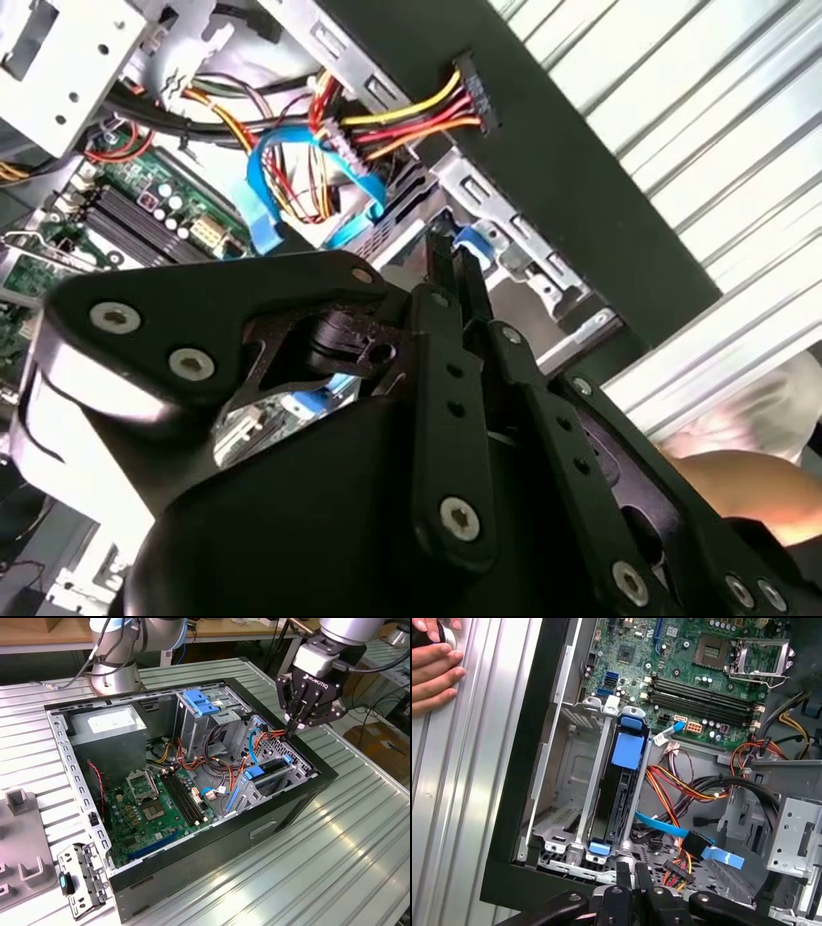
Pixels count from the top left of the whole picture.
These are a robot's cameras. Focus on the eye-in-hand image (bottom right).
Prompt: Guess how far the drive cage at pixel (566,779) is from the lens. Use a full sentence.
Response: The distance between the lens and the drive cage at pixel (566,779) is 14.2in.

Prompt: Which of the point at (767,767) or the disk at pixel (618,794) is the shorter distance from the camera? Use a full sentence.
Response: Comparing the point at (767,767) and the disk at pixel (618,794), the smaller distance from the camera belongs to the disk at pixel (618,794).

Prompt: Report the depth value at the point at (796,856). Use a full sentence.
Response: The camera's distance to the point at (796,856) comes out to 7.9in.

Prompt: Which is nearer to the camera, would you say: the point at (658,662) or the point at (536,656)? Use a full sentence.
Response: Of the point at (658,662) and the point at (536,656), nearest the camera position is the point at (536,656).

Prompt: Of the point at (614,791) and the point at (518,698), which is a longer way from the camera? Use a full sentence.
Response: Measured from the camera, the farther of the point at (614,791) and the point at (518,698) is the point at (518,698).

Prompt: The drive cage at pixel (566,779) from the point at (614,791), distance? Use a full sentence.
Response: The estimated distance from the point at (614,791) to the drive cage at pixel (566,779) is 6.5in.

